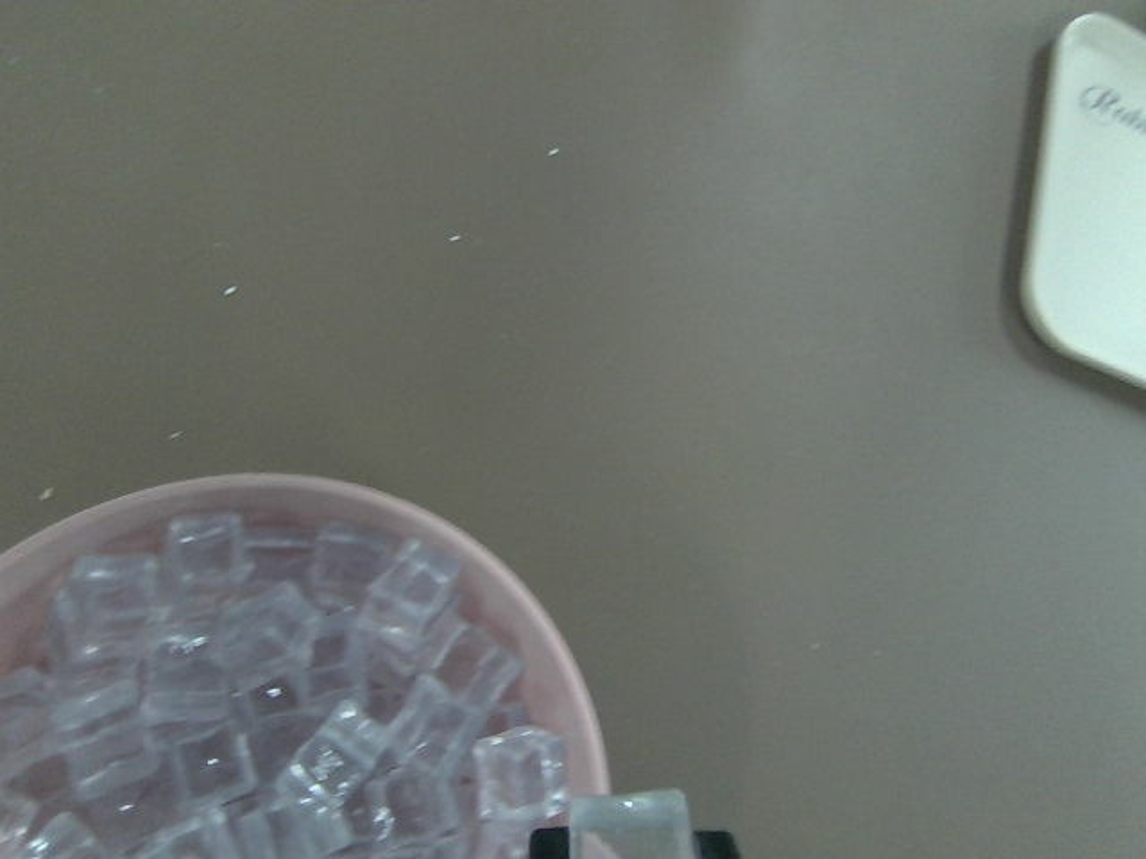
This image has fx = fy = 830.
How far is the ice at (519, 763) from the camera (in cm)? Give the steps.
Physical span ≈ 2.7 cm
Edges: (518, 729), (522, 820)
Span in pixels = √((522 − 518)² + (820 − 729)²) = 91 px
Distance from the camera = focal length × physical span ÷ span in pixels = 830 × 2.7 ÷ 91 = 24.6 cm
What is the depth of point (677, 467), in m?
0.37
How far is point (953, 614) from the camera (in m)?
0.40
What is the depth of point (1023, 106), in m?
0.48
